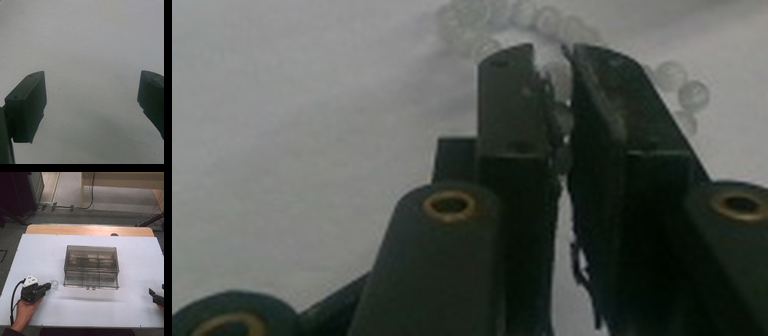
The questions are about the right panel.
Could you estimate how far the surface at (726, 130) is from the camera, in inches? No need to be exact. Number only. 6
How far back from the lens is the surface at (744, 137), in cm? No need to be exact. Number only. 15
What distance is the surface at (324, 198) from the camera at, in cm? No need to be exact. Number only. 12
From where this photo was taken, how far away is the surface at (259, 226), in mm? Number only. 120
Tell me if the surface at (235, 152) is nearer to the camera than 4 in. No
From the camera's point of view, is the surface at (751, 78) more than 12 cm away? Yes
